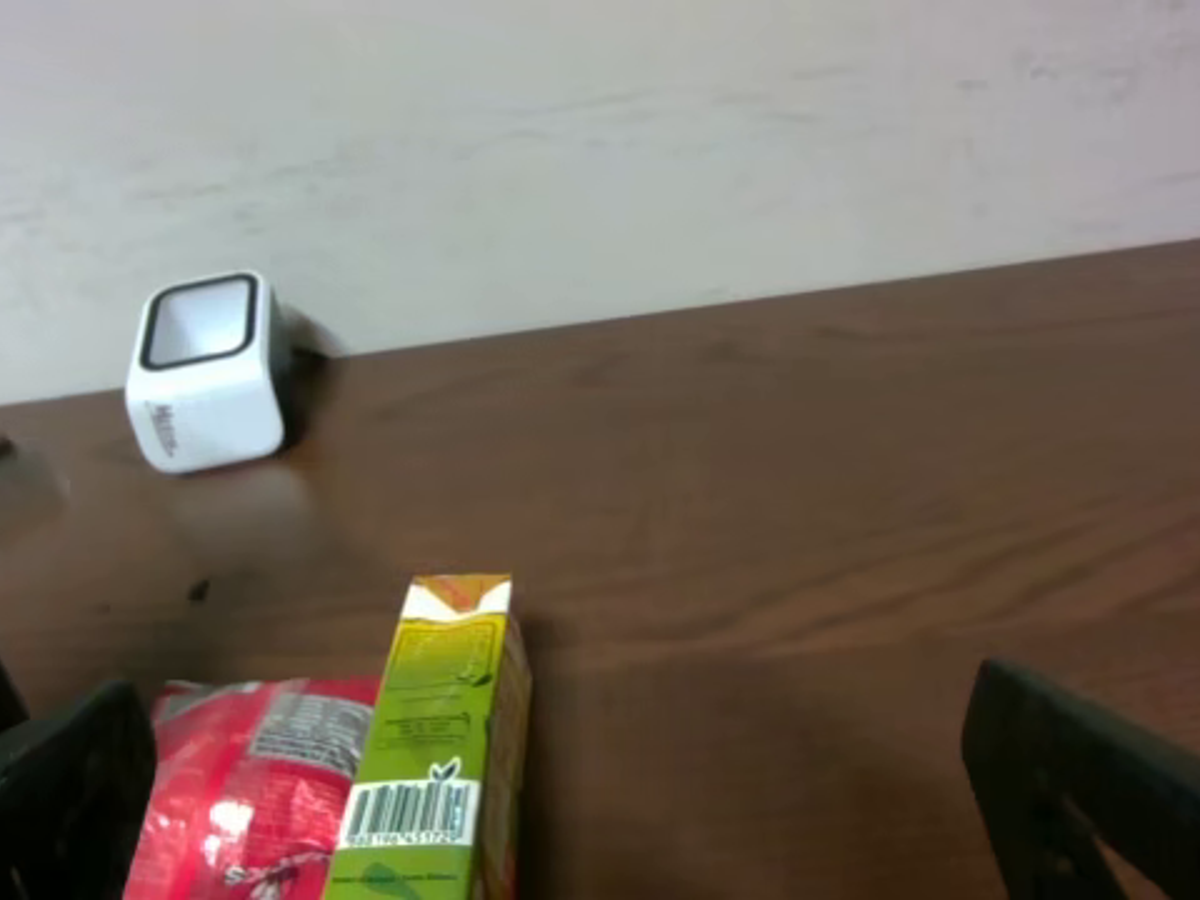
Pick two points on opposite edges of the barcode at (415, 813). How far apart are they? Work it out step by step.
Actual size ≈ 3.4 cm
Opposite edges: (348, 813), (473, 813)
Apparent size = 473 − 348 = 125 px
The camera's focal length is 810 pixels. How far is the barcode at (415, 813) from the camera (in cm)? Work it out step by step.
Depth = focal length × actual size ÷ apparent size = 810 × 3.4 ÷ 125 = 22.0 cm
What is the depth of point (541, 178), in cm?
56.2
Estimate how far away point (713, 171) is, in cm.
55.8
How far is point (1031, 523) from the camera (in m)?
0.356
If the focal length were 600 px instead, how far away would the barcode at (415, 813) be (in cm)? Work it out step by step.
Depth = focal length × actual size ÷ apparent size = 600 × 3.4 ÷ 125 = 16.3 cm
